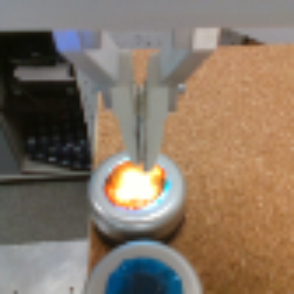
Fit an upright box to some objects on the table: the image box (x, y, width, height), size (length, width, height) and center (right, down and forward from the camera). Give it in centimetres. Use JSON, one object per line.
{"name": "silver metal can", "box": [88, 154, 98, 88], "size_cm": [6.6, 5.9, 3.8], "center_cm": [-0.7, 4.1, 26.1]}

